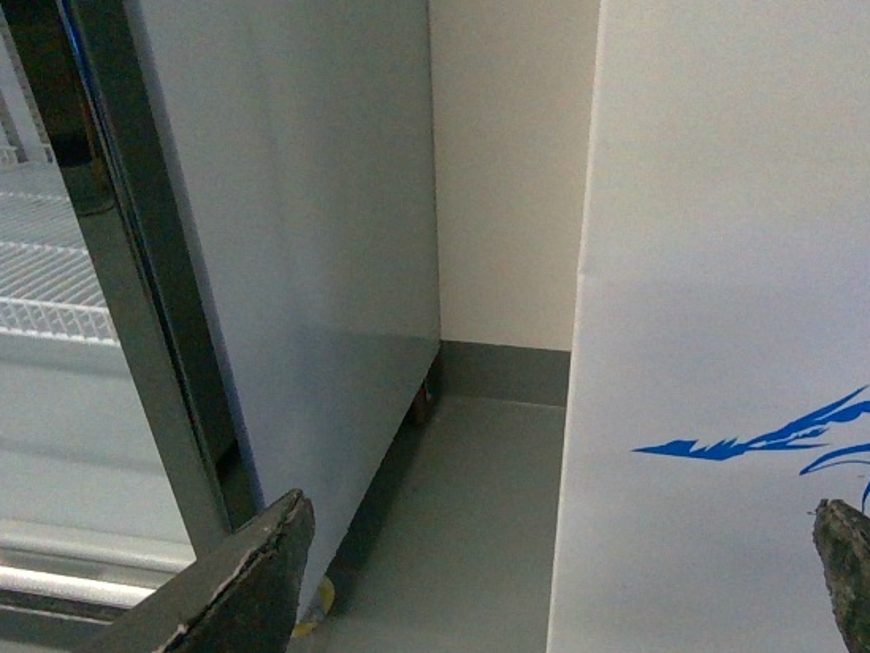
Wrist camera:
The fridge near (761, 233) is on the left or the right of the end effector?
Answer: Right.
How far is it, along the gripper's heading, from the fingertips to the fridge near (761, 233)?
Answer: ~142 millimeters.
